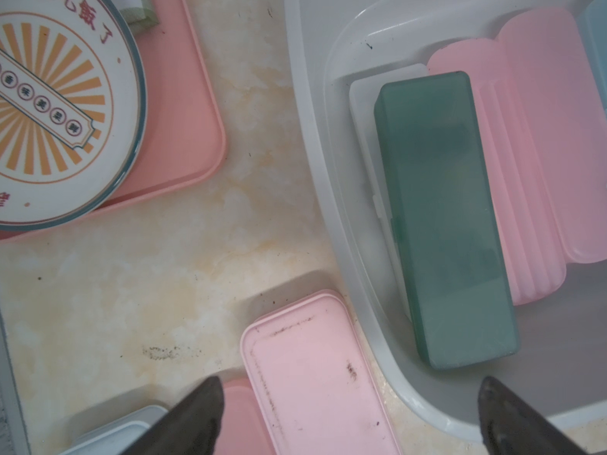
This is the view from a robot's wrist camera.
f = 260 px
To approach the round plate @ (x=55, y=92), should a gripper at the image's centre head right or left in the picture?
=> left
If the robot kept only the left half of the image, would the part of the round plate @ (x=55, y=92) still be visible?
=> yes
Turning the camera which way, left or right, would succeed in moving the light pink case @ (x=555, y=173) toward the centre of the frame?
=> right
